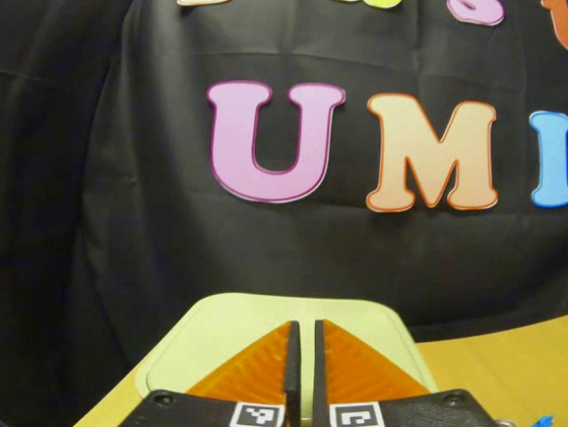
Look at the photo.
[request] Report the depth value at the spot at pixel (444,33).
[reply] Approx. 0.563 meters
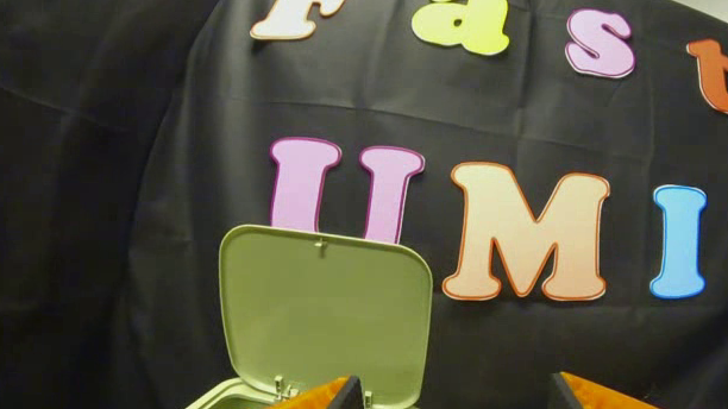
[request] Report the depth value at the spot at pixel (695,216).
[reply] Approx. 0.567 meters
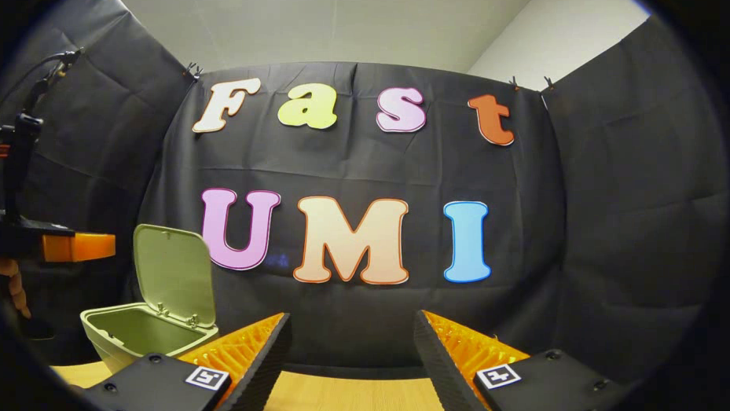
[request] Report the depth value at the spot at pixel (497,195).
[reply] Approx. 0.842 meters
